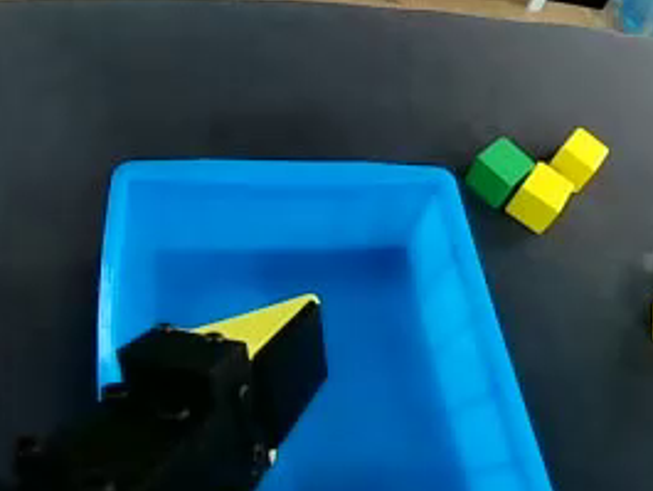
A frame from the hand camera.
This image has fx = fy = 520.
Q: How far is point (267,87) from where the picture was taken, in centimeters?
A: 35.8
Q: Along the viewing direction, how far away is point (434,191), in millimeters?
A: 259
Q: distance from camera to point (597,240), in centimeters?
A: 33.1
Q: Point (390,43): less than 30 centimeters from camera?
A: No
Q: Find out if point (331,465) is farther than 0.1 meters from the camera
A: Yes
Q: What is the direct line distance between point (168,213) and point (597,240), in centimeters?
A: 28.0
